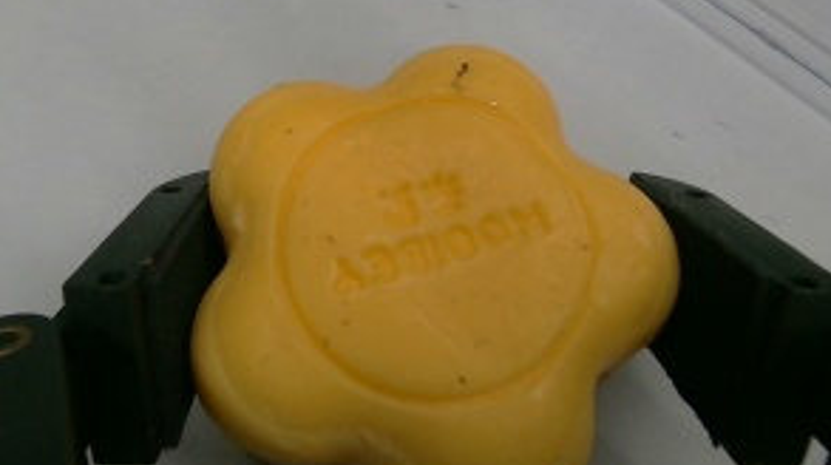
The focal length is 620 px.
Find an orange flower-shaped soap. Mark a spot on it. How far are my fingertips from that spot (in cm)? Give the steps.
Where the fingertips would meet: at (419, 225), depth ≈ 11.2 cm
Orange flower-shaped soap: at (449, 279), depth ≈ 6.4 cm
Ahead = object depth - fingertip depth = 6.4 - 11.2 = -4.8 cm
Right of the fingertips ≈ -0.1 cm
Down from the fingertips ≈ 0.3 cm
Distance = √(ahead² + right² + down²) = √((-4.8)² + (-0.1)² + 0.3²) = 4.8 cm
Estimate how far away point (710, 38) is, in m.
0.133
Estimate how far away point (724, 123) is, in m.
0.125
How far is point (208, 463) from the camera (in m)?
0.096
